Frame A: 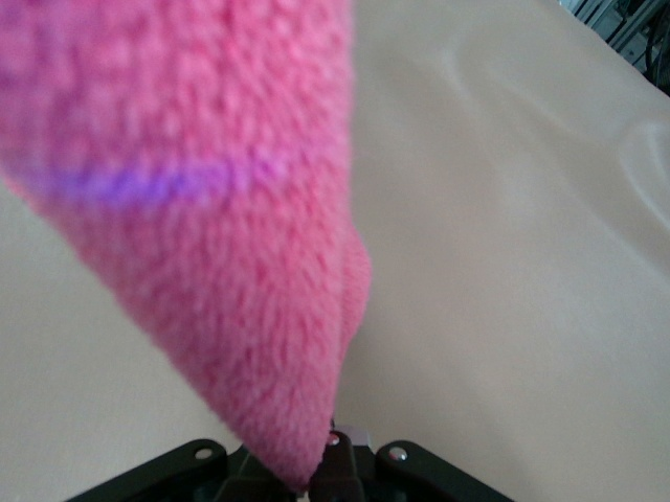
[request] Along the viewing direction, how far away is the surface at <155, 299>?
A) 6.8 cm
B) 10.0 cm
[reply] A
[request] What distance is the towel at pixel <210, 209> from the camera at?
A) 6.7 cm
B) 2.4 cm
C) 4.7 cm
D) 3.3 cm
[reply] A
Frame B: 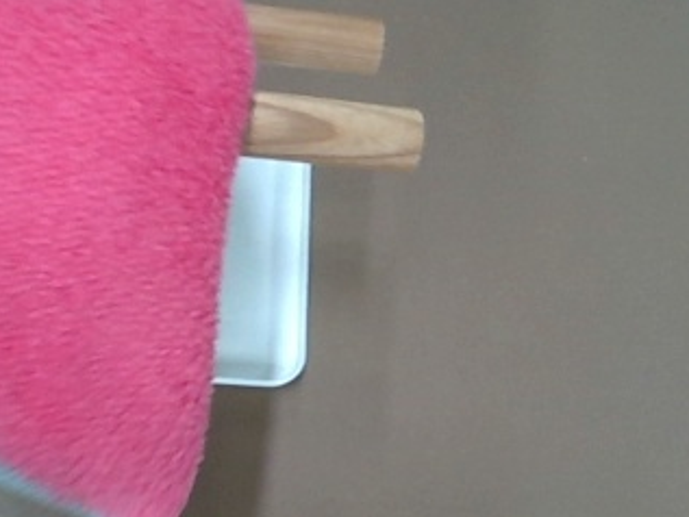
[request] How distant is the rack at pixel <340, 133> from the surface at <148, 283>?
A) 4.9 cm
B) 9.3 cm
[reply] A
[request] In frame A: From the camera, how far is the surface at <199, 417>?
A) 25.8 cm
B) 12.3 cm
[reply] A
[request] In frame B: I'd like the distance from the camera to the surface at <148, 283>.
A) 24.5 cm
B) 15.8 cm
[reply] B
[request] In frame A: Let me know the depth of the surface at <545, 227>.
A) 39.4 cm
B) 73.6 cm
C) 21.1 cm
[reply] A
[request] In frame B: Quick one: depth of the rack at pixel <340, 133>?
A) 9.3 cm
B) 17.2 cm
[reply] B
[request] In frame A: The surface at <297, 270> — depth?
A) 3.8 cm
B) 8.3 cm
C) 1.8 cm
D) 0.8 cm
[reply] B
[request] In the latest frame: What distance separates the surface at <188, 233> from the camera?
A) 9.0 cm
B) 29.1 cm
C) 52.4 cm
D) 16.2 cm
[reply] D
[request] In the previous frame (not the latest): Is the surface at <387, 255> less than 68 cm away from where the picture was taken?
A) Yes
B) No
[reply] A
